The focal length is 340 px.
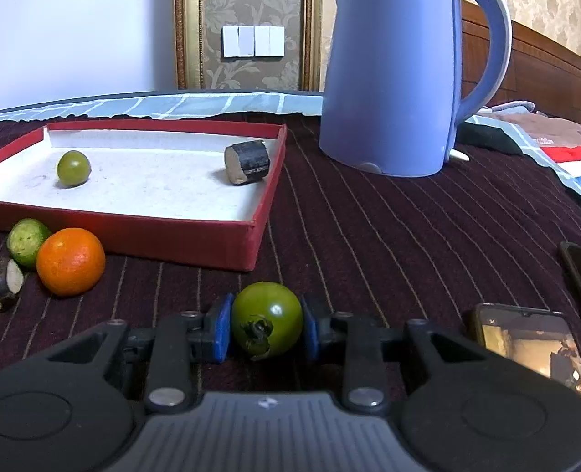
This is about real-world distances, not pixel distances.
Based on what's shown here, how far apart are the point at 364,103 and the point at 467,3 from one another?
1078 mm

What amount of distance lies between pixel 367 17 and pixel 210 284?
10.62 inches

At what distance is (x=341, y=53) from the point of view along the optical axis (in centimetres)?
30.6

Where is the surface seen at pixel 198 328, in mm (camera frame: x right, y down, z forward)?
(-28, 29, 99)

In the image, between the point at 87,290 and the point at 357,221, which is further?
the point at 357,221

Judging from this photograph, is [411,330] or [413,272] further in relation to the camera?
[413,272]

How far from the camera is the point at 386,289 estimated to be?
0.187 metres

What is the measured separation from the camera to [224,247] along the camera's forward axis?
18.6 centimetres

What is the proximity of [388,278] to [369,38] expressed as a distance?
22.3 centimetres

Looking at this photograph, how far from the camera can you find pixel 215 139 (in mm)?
339

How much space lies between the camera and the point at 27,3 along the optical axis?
0.613 m

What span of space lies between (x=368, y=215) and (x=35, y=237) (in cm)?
23.7

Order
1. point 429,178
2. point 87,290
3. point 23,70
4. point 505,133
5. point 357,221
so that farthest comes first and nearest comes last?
point 23,70, point 505,133, point 429,178, point 357,221, point 87,290

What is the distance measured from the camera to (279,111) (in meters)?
0.513

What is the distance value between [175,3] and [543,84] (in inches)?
60.66

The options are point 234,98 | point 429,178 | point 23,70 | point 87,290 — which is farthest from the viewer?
point 23,70

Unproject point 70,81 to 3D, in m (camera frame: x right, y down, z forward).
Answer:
(-0.678, -0.473, 0.810)

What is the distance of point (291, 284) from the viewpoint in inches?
7.48

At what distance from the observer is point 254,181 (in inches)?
11.41

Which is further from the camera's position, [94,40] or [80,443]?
[94,40]

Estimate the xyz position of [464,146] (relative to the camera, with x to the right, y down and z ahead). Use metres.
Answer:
(0.247, -0.122, 0.421)

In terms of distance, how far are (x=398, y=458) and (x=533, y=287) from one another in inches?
8.23

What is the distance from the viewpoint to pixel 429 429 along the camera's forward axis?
48 mm
